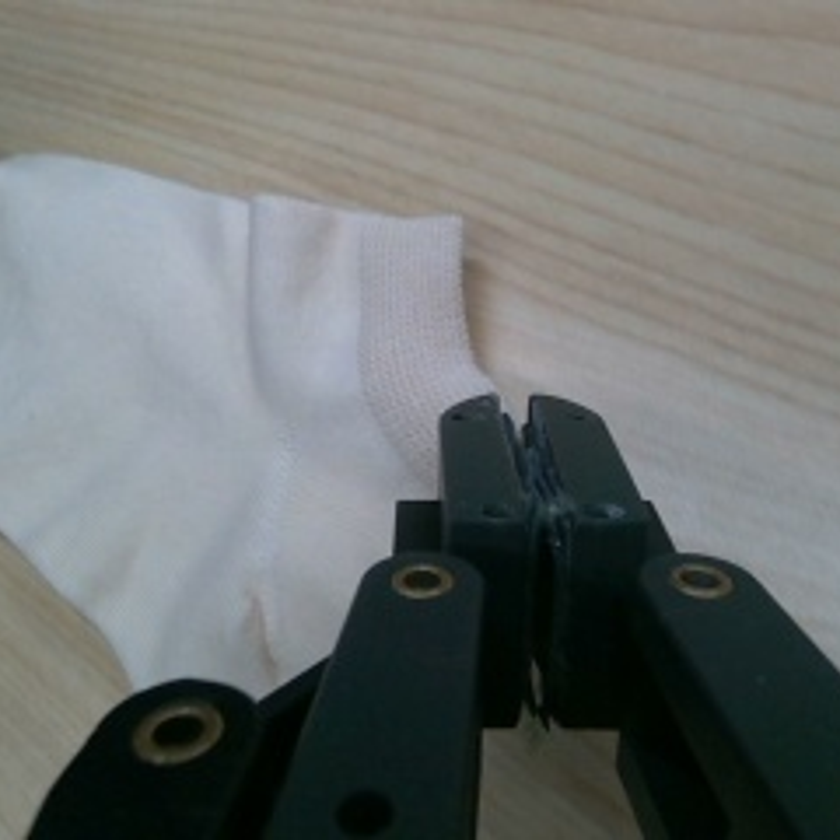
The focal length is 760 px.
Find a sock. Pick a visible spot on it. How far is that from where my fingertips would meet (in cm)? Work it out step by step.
Where the fingertips would meet: at (513, 463), depth ≈ 11.2 cm
Sock: at (159, 372), depth ≈ 13.5 cm
Ahead = object depth - fingertip depth = 13.5 - 11.2 = 2.3 cm
Right of the fingertips ≈ -6.1 cm
Down from the fingertips ≈ -1.5 cm
Total distance = √(ahead² + right² + down²) = √(2.3² + (-6.1)² + (-1.5)²) = 6.7 cm
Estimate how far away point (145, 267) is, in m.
0.150
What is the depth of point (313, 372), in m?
0.116
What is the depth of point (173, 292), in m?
0.144
